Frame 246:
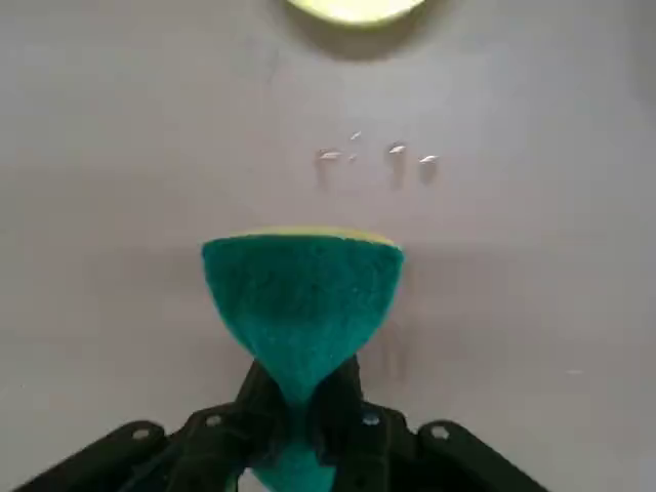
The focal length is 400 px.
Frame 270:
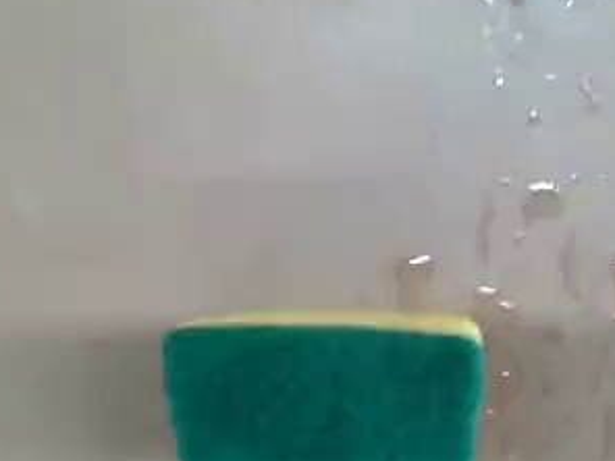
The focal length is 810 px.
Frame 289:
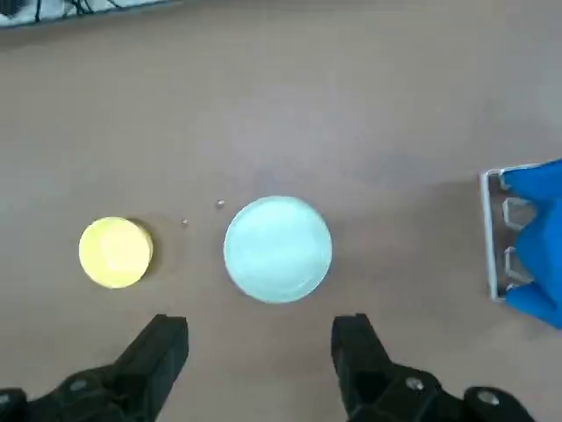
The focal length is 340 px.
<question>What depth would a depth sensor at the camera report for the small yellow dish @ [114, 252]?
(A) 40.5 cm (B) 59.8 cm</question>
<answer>B</answer>
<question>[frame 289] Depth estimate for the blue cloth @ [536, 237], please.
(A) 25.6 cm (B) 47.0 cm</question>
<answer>B</answer>
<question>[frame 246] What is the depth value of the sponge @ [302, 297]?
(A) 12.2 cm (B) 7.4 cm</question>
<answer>A</answer>
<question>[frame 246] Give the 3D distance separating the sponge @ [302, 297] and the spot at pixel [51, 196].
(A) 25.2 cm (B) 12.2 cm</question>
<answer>A</answer>
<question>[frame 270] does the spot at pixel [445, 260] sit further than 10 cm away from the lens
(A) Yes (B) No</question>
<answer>A</answer>
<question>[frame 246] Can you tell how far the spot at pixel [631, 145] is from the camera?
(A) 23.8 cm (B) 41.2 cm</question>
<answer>A</answer>
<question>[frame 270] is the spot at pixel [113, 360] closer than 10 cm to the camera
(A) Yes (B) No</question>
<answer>B</answer>
